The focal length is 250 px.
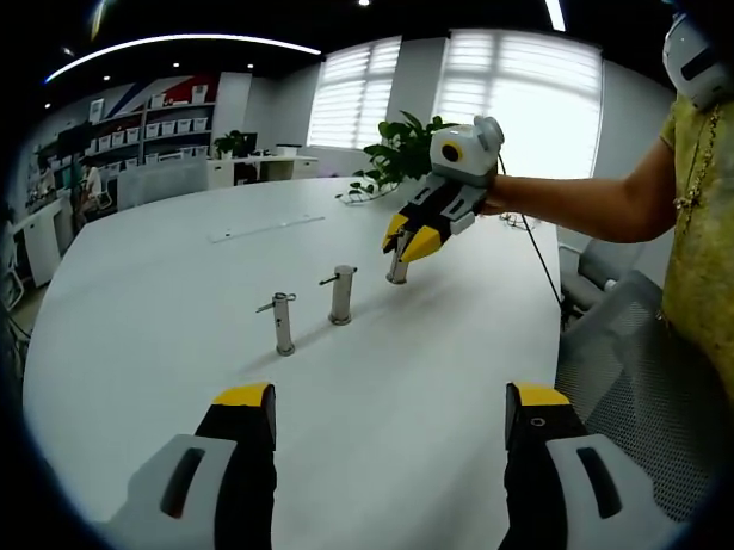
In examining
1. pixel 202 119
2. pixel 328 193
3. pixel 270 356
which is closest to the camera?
pixel 270 356

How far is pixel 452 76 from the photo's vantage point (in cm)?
193.8

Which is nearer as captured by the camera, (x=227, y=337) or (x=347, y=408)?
(x=347, y=408)

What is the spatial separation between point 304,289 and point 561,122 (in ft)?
8.060

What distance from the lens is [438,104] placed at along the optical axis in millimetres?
2160

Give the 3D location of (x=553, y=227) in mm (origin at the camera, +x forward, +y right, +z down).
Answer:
(1267, 1181, -311)

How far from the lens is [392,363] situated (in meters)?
0.232

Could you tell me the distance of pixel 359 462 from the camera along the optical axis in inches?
5.52

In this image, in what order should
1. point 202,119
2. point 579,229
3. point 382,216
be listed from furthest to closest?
point 202,119
point 382,216
point 579,229

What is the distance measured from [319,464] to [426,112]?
2.913 metres

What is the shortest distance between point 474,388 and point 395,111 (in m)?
3.101

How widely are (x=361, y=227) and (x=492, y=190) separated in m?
0.352

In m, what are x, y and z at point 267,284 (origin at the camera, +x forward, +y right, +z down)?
(0.325, -0.135, 0.013)

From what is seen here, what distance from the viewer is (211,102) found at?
3.318m

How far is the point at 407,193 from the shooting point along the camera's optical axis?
2.808 feet

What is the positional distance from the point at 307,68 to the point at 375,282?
16.340 ft

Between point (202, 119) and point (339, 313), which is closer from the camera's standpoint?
point (339, 313)

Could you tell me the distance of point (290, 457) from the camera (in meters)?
0.136

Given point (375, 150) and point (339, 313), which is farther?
point (375, 150)

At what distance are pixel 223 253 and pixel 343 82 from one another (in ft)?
12.672

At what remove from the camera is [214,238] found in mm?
440

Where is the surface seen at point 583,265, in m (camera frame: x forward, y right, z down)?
(1.304, 1.528, -0.072)

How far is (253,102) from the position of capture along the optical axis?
13.270ft
